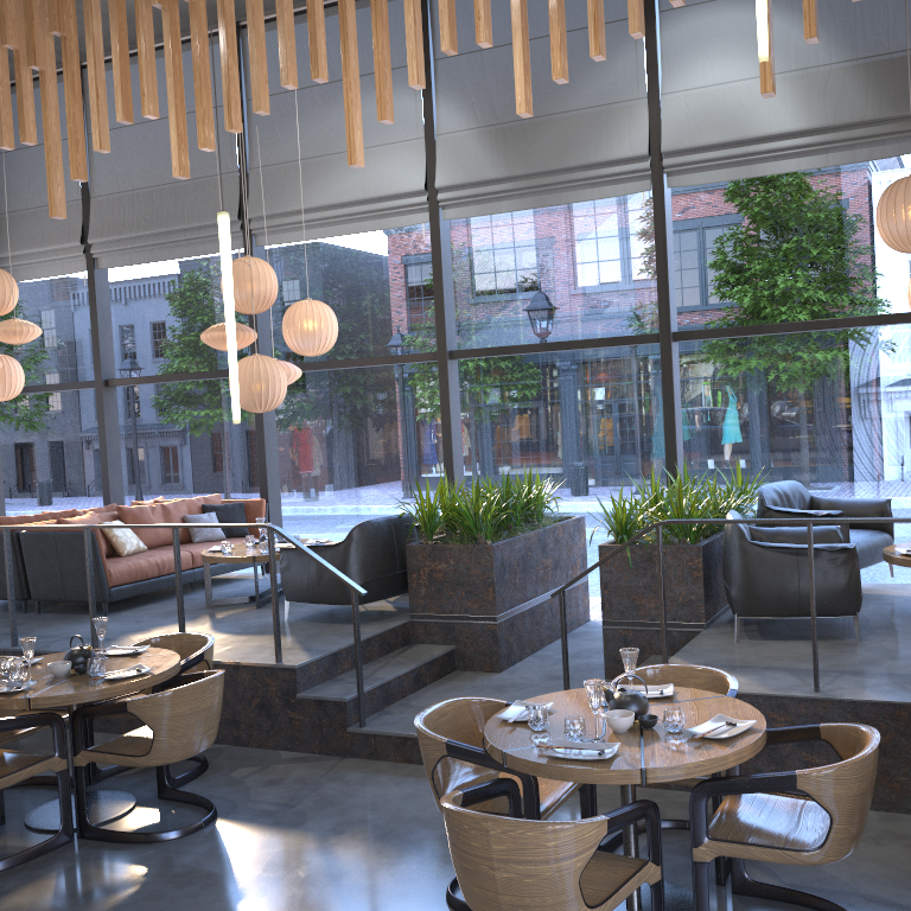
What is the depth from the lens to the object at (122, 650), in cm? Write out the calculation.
Edges: (95, 652), (148, 649)
Physical span parallel to the image plane ≈ 29.8 cm
Span in the image = sqrt((148 - 95)^2 + (652 - 649)^2) = 53 px
Focal length ≈ 1050 px
Depth = focal length * physical span / span in the image = 1050 * 29.8 / 53 = 590.4 cm
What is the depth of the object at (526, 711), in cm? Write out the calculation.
Edges: (500, 711), (551, 711)
Physical span parallel to the image plane ≈ 20.7 cm
Span in the image = 551 - 500 = 51 px
Depth = focal length * physical span / span in the image = 1050 * 20.7 / 51 = 426.2 cm
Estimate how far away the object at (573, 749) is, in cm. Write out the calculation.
Edges: (538, 749), (618, 751)
Physical span parallel to the image plane ≈ 29.0 cm
Span in the image = sqrt((618 - 538)^2 + (751 - 749)^2) = 80 px
Depth = focal length * physical span / span in the image = 1050 * 29.0 / 80 = 380.6 cm
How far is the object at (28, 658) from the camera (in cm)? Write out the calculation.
Edges: (28, 636), (24, 682)
Physical span parallel to the image plane ≈ 23.4 cm
Span in the image = sqrt((28 - 24)^2 + (682 - 636)^2) = 46 px
Depth = focal length * physical span / span in the image = 1050 * 23.4 / 46 = 534.1 cm
